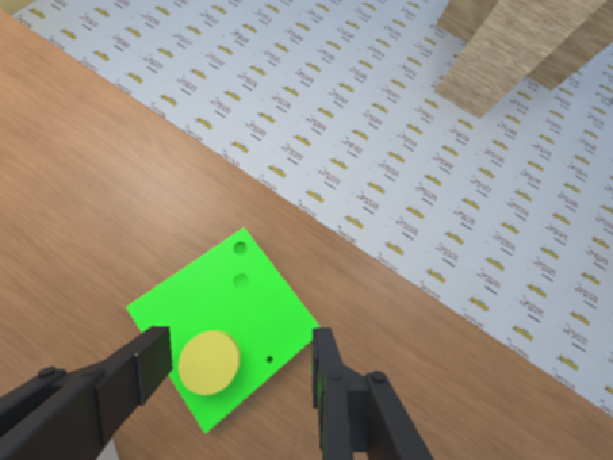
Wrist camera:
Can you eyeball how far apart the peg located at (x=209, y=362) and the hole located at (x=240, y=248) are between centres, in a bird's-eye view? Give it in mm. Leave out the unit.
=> 104
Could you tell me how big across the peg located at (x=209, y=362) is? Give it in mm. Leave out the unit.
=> 48
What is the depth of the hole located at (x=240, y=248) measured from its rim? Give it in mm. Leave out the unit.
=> 7
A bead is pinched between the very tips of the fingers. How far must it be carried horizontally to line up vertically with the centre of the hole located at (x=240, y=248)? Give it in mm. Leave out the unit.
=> 82
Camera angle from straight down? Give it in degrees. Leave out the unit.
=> 19
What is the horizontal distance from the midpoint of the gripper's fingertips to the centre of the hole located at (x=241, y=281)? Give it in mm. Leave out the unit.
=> 49
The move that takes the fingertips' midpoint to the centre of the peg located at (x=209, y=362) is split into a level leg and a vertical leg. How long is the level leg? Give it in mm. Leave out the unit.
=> 44
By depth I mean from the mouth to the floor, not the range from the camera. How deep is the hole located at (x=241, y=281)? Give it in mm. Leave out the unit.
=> 4
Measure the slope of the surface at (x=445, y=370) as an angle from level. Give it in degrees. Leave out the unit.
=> 0
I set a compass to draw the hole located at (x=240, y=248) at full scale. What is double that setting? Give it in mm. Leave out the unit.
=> 14
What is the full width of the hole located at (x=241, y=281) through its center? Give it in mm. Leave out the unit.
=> 15
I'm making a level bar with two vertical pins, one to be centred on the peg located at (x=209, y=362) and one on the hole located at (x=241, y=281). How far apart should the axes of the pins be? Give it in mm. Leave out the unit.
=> 72
